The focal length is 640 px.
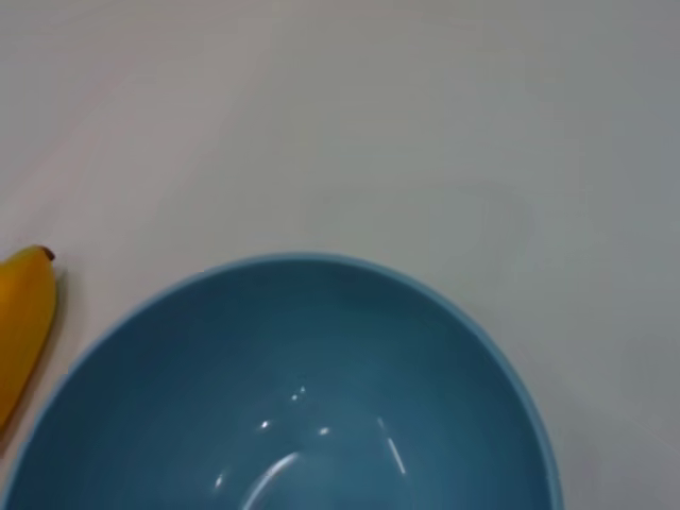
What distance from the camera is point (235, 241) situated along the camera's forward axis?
12.57 inches

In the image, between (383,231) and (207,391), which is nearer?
(207,391)

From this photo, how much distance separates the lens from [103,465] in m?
0.220

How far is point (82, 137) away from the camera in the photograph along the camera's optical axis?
0.388 metres

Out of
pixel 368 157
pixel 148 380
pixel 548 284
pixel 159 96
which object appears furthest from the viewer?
pixel 159 96

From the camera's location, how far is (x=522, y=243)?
0.290m

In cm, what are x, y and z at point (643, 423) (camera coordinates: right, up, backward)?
(10.9, -6.1, -23.9)

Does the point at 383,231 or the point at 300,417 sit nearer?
the point at 300,417

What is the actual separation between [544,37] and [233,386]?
0.261 metres

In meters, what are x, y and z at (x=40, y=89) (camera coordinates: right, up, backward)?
(-0.201, 0.110, -0.427)

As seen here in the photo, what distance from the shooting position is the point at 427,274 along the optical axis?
289mm

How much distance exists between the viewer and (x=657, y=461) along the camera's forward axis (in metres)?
0.231

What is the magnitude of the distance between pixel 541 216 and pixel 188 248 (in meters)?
0.171

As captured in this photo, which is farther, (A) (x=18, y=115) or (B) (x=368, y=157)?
(A) (x=18, y=115)

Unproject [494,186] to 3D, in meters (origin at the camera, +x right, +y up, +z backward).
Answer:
(0.071, 0.034, -0.311)

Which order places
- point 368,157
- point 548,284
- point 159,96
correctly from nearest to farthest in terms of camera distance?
point 548,284, point 368,157, point 159,96

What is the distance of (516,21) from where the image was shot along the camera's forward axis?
0.378 meters

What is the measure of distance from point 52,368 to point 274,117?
175 mm

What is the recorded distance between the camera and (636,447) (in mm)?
235

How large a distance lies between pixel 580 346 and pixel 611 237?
0.184ft

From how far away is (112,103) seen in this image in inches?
15.86

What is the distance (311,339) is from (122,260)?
0.438 feet

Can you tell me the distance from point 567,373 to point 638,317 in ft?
0.125
